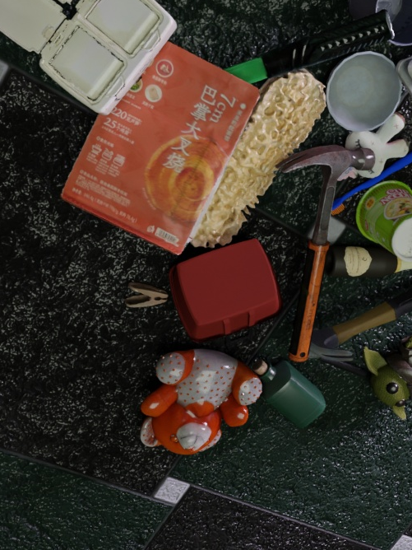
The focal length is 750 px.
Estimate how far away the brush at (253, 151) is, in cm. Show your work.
Edges: (308, 73), (201, 247)
True size across the view ≈ 26.9 cm
Size in pixels = √((308 − 201)² + (247 − 73)²) = 204 px
Depth = focal length × true size ÷ size in pixels = 750 × 26.9 ÷ 204 = 98.9 cm
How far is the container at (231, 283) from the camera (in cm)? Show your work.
Edges: (175, 307), (274, 273)
True size across the view ≈ 14.5 cm
Size in pixels = √((274 − 175)² + (307 − 273)²) = 105 px
Depth = focal length × true size ÷ size in pixels = 750 × 14.5 ÷ 105 = 103.6 cm
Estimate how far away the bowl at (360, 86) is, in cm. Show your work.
Edges: (364, 51), (364, 131)
True size across the view ≈ 10.6 cm
Size in pixels = 131 − 51 = 80 px
Depth = focal length × true size ÷ size in pixels = 750 × 10.6 ÷ 80 = 99.4 cm
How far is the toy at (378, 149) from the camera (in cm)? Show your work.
Edges: (338, 178), (409, 148)
True size across the view ≈ 10.8 cm
Size in pixels = √((409 − 338)² + (178 − 148)²) = 77 px
Depth = focal length × true size ÷ size in pixels = 750 × 10.8 ÷ 77 = 105.2 cm
